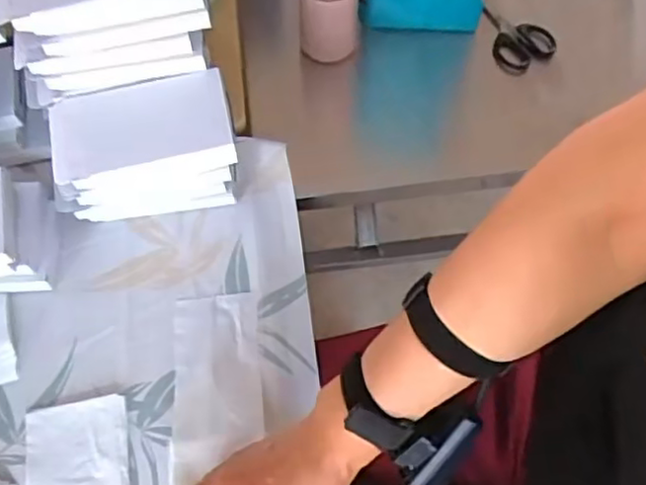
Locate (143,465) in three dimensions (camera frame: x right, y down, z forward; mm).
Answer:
(-148, 184, 540)

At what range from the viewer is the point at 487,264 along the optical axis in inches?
14.79

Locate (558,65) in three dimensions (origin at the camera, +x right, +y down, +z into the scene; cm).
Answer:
(27.0, -20.2, 78.9)

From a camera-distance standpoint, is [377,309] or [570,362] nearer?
[570,362]

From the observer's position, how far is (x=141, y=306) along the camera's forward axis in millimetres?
605

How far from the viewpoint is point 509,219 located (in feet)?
1.22

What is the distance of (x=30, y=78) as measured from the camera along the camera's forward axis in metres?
0.58

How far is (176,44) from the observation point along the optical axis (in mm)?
582

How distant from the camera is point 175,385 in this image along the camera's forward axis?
0.57 metres

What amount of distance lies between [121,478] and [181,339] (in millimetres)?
125

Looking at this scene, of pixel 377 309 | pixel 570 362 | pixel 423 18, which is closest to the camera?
pixel 570 362

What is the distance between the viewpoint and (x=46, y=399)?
56.2cm

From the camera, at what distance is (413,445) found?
44.1 centimetres

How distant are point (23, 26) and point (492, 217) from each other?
0.40m

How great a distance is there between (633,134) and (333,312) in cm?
75.8

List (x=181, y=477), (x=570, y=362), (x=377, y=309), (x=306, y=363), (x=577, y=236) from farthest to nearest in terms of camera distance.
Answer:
(x=377, y=309) → (x=306, y=363) → (x=181, y=477) → (x=570, y=362) → (x=577, y=236)

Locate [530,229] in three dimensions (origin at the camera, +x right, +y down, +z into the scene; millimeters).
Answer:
(111, -7, 365)

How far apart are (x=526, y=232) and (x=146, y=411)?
357 mm

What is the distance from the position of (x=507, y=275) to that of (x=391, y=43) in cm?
50.8

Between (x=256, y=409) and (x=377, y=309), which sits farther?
(x=377, y=309)

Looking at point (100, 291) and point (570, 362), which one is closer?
point (570, 362)

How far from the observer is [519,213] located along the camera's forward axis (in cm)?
37.1

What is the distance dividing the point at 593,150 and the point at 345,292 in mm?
727
